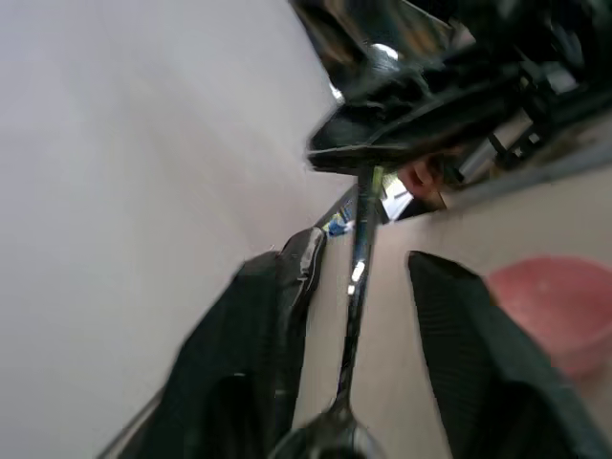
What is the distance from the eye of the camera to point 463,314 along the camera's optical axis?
0.072m

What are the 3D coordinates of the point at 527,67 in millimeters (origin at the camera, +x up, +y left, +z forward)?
(54, -72, 123)

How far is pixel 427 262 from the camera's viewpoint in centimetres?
9.5

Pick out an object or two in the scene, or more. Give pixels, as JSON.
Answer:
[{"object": "slim silver spoon", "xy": [356, 288]}]

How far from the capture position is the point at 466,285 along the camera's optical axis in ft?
0.253

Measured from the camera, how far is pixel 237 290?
0.075 metres

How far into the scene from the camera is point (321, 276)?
680mm

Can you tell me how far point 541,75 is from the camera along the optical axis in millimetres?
123

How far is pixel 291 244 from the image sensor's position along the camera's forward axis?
2.554ft

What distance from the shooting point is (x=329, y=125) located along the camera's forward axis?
0.117 metres
